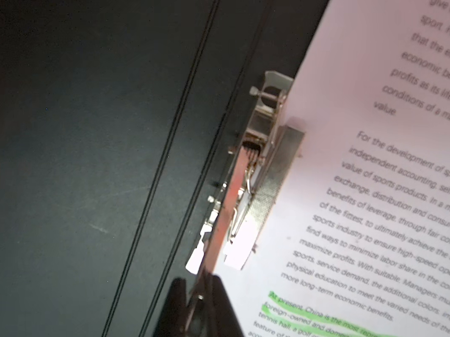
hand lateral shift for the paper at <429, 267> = right 11.2 cm
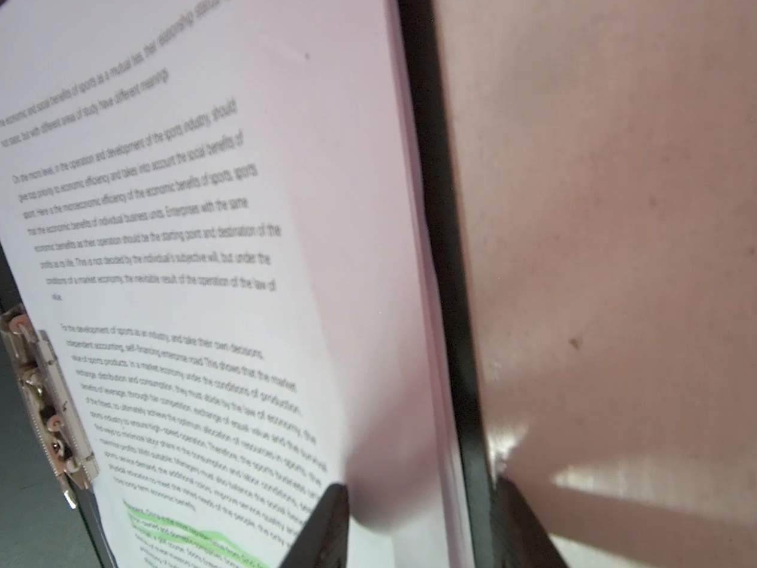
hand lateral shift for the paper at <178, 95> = left 5.5 cm
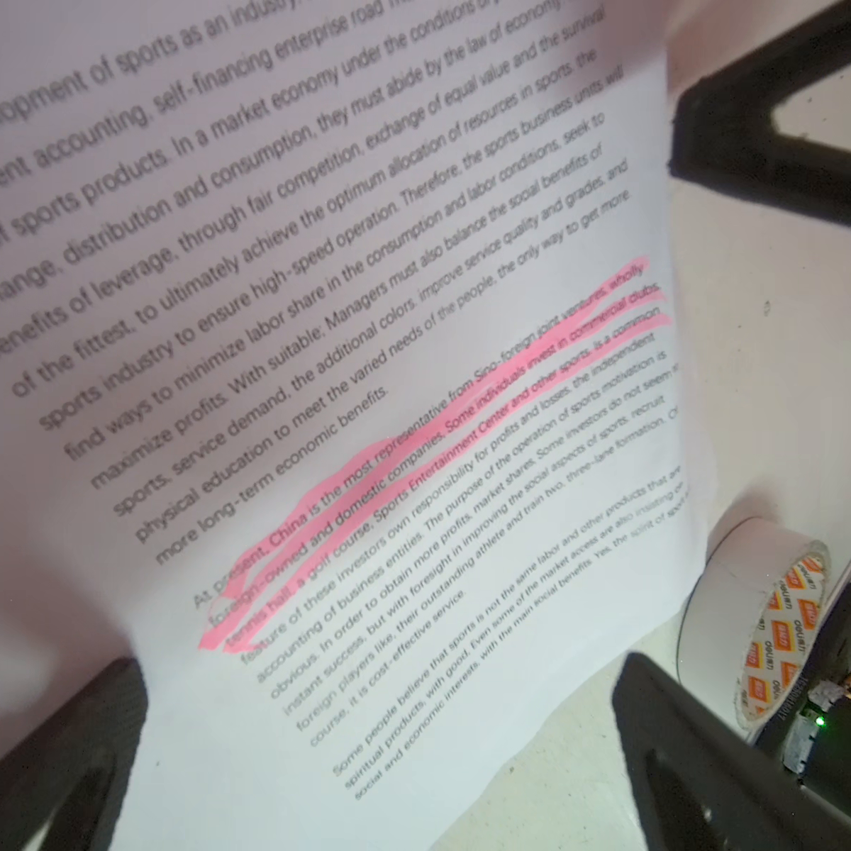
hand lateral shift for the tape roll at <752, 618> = right 16.4 cm
